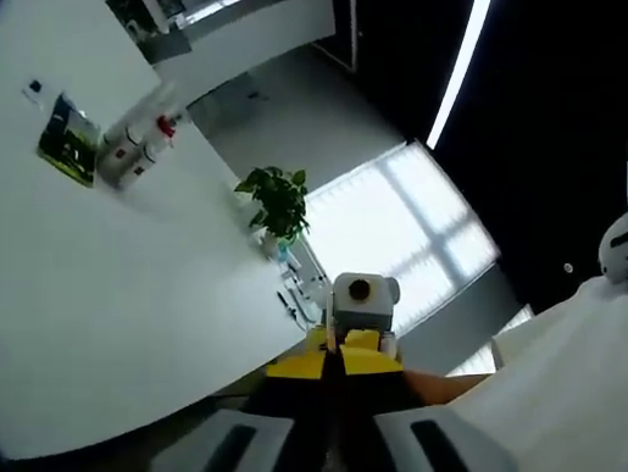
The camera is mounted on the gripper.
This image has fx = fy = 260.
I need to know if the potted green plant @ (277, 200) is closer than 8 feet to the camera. yes
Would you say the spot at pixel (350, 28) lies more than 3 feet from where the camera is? yes
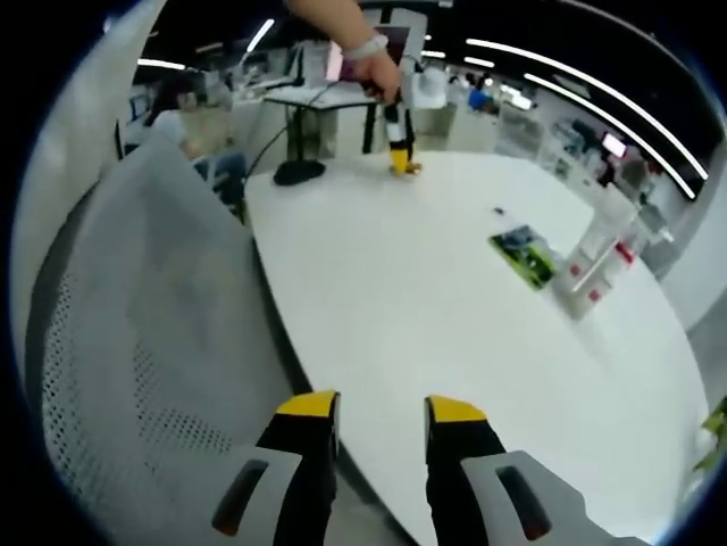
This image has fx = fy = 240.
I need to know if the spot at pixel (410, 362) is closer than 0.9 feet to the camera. yes
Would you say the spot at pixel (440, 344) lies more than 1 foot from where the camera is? no
